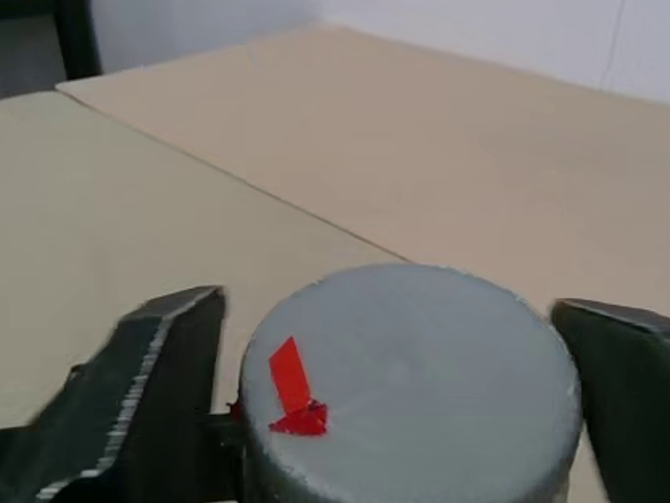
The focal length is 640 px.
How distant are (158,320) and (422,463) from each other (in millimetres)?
36

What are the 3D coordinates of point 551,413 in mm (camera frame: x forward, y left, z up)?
(78, -27, -20)

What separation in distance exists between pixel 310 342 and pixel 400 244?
0.997ft

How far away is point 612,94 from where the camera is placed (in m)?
0.650

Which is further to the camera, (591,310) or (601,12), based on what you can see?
(601,12)

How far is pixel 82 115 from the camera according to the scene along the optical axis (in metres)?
0.594

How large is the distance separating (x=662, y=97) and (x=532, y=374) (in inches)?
25.04

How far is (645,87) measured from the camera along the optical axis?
2.052 feet

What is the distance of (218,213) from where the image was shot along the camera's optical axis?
42.0cm

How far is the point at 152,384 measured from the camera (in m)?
0.069

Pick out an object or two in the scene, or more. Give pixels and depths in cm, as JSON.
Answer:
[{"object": "round grey lid", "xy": [432, 379], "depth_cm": 8.1}]

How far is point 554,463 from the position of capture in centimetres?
7.3

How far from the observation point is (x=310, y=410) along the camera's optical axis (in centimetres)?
7.6

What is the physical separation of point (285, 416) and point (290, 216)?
344mm

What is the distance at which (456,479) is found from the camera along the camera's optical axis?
2.75 inches

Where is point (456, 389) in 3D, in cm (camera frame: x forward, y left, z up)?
(8.0, -1.5, -1.7)
